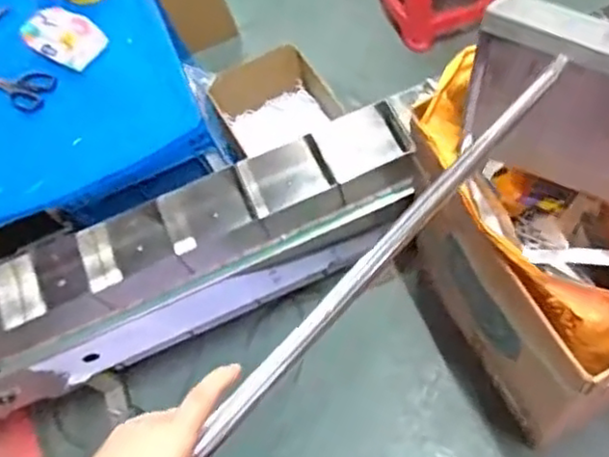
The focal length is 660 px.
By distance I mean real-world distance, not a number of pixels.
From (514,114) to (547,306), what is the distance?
269mm

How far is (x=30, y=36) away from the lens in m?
1.404

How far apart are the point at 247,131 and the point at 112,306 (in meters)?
0.665

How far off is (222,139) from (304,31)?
1.716ft

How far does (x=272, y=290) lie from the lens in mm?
1329

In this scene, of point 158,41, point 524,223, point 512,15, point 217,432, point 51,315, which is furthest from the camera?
point 158,41

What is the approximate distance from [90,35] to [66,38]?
47mm

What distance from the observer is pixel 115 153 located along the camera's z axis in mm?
1254

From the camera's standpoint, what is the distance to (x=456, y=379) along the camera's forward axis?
1365 mm

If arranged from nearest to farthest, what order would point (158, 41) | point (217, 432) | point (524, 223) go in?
1. point (217, 432)
2. point (524, 223)
3. point (158, 41)

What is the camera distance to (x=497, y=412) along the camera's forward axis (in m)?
1.278

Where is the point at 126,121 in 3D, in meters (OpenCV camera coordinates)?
(-0.320, -0.196, 1.295)

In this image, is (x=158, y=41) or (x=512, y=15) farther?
(x=158, y=41)

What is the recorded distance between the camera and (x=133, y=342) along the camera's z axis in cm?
130.0

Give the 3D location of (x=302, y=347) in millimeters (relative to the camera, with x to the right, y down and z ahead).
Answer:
(1, 99, 542)

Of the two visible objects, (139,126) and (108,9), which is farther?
(108,9)

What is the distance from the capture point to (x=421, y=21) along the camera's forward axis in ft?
5.733

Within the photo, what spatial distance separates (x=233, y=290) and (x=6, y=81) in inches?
23.77

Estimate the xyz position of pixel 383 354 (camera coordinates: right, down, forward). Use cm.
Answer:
(18.2, 28.0, 143.0)

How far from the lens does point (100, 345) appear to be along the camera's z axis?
50.68 inches

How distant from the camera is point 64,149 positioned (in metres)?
1.287

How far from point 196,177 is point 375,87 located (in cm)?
80.4
